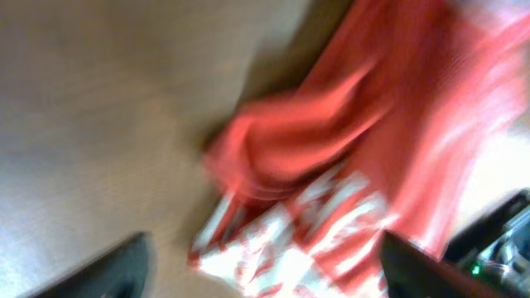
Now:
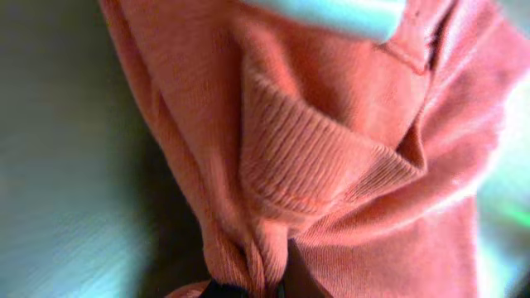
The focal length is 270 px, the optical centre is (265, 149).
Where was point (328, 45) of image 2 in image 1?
out of view
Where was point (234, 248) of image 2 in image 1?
on the gripper
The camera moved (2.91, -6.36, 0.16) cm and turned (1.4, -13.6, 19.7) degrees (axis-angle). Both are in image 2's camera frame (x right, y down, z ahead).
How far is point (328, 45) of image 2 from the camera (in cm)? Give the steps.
In image 1: out of view, so can't triangulate
Estimated depth: about 11.1 cm
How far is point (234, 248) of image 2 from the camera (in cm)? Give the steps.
In image 1: it moves with the camera, so can't triangulate
Estimated depth: about 7.7 cm
